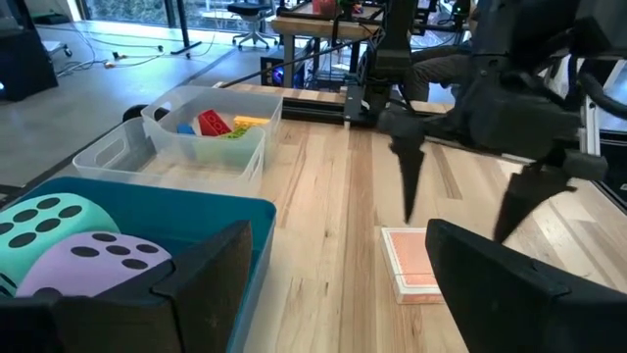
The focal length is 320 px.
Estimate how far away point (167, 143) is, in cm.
47.8
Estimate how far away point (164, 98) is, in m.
0.530
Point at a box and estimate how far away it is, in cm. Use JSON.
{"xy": [416, 289], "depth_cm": 30.7}
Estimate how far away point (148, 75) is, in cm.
335.3
